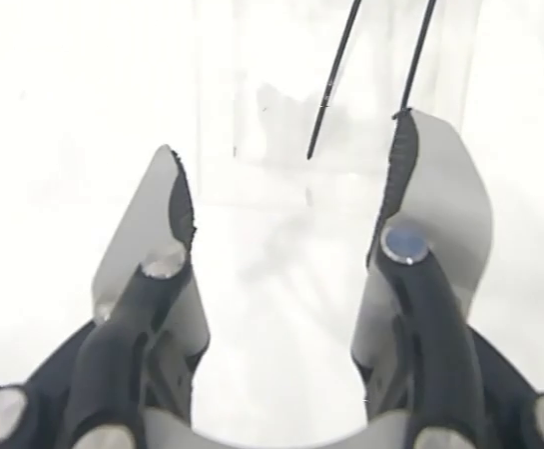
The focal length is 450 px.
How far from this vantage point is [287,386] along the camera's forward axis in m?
0.26

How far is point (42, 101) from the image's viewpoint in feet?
0.72

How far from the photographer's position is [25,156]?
0.24 metres

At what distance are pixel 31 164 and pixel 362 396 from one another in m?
0.21

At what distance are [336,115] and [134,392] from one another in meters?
0.14

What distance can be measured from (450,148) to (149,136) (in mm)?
154

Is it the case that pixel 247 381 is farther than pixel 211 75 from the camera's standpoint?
Yes

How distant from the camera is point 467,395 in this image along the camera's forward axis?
2.64 inches

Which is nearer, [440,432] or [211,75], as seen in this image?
[440,432]

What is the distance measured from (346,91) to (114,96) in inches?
4.33

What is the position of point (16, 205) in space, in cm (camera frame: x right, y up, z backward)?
(-13.3, 1.4, -25.0)

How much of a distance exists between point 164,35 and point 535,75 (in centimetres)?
15.9

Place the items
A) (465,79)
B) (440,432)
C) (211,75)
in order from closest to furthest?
(440,432) → (465,79) → (211,75)

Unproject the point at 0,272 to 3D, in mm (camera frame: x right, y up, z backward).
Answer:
(-148, -22, -271)

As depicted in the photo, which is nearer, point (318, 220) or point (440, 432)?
point (440, 432)

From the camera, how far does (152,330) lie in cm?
8.3

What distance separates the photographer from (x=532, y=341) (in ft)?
0.69

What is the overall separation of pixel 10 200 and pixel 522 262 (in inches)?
10.13

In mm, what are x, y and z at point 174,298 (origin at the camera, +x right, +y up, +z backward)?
(-17, -12, -88)

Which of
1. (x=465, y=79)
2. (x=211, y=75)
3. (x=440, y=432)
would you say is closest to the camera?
(x=440, y=432)

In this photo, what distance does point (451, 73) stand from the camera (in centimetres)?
16.8

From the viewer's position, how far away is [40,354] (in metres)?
0.29

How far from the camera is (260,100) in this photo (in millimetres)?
193
